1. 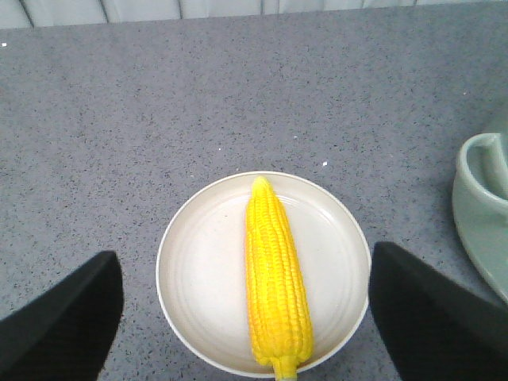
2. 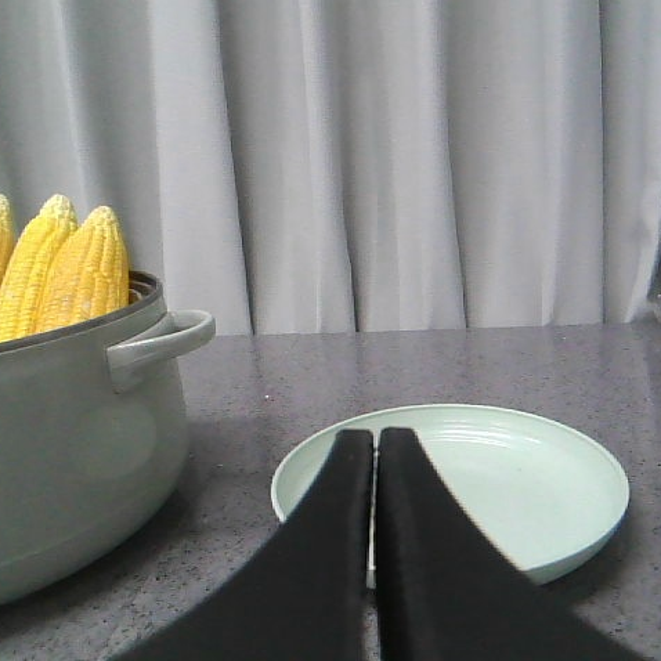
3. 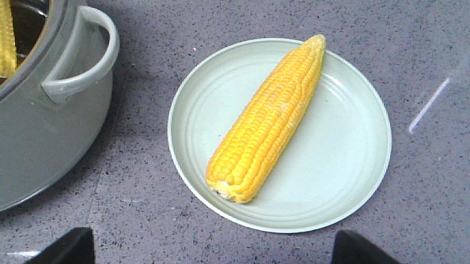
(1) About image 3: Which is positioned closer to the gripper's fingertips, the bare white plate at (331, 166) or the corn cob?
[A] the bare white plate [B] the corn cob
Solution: [B]
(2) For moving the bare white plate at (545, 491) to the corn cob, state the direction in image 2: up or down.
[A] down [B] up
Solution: [B]
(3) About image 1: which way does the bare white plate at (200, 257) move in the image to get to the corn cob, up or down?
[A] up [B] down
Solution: [B]
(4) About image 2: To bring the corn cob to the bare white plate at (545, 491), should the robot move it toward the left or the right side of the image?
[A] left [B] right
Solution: [B]
